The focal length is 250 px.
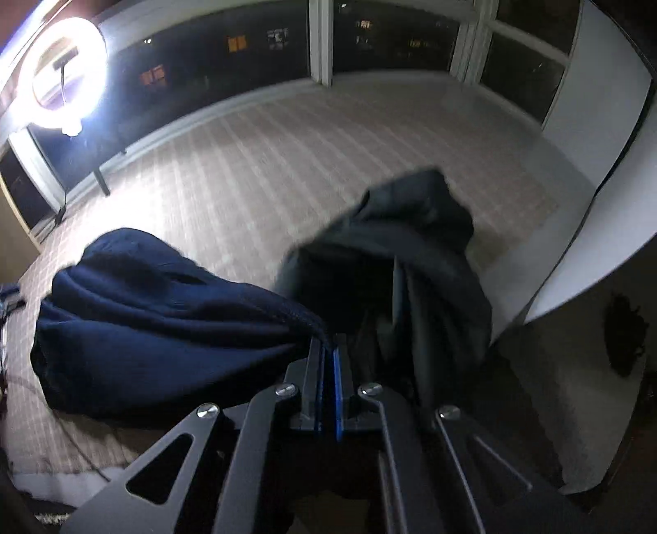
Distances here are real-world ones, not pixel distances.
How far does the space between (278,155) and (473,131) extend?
0.479 metres

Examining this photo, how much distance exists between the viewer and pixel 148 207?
365mm

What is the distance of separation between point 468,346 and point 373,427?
6.11 inches

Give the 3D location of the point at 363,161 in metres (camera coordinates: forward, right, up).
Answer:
(0.395, 0.059, 0.191)

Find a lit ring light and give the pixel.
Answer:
(61, 78)

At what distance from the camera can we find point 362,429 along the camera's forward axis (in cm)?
6.2

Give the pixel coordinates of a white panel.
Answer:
(605, 116)

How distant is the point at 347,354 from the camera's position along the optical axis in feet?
0.324

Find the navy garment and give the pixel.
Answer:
(164,321)

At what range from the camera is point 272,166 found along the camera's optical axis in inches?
15.50

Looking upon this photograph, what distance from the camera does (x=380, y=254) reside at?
190mm

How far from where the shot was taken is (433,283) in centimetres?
18.4

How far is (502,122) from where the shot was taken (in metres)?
0.542

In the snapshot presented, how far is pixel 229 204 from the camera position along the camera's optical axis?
0.354 meters

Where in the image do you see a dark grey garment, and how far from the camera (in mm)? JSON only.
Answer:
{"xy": [410, 263], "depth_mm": 185}

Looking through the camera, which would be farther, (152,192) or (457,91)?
(457,91)

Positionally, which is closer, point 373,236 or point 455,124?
point 373,236

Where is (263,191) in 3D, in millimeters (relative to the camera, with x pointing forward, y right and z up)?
(363, -100, 127)

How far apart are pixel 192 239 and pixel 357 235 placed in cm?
25.0

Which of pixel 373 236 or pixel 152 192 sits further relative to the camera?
pixel 152 192

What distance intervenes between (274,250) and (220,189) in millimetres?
167
